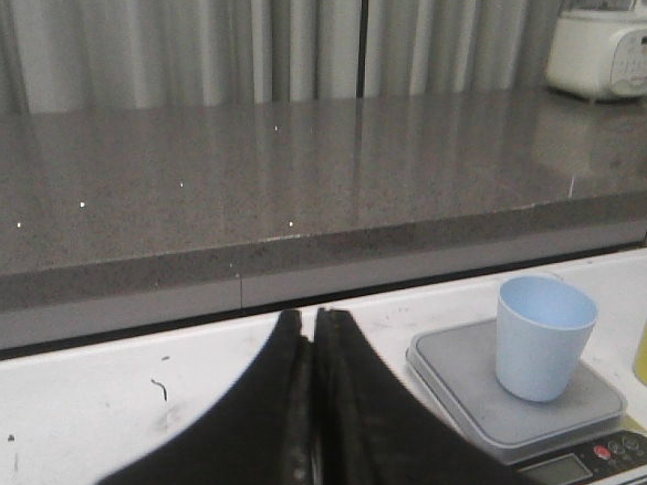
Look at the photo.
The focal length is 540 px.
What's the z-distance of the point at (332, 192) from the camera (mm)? It's 711 millimetres away.
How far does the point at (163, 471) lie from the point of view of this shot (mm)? About 62 millimetres.
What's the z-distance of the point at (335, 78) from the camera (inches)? Roughly 47.5 inches from the viewpoint.
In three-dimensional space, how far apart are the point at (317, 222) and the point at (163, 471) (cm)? Somewhere around 57.2 centimetres.
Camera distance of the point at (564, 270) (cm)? 73.7 centimetres or so.
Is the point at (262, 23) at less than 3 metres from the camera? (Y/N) Y
